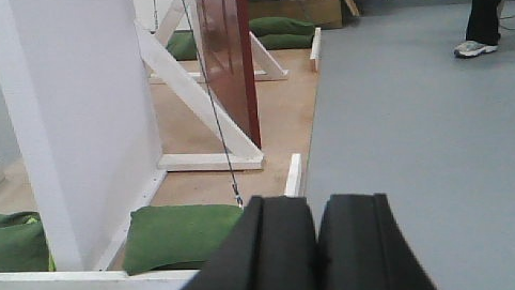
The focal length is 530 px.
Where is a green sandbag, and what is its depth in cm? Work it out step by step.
Position in the image: (170, 238)
Edges: (180, 206), (183, 268)
Size in pixels = sqrt((183 - 180)^2 + (268 - 206)^2) = 62 px
Physical size ≈ 16.2 cm
Distance = focal length * physical size / size in pixels = 530 * 16.2 / 62 = 138.5 cm
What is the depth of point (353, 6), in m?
3.793
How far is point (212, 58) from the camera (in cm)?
256.8
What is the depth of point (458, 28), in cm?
361.4
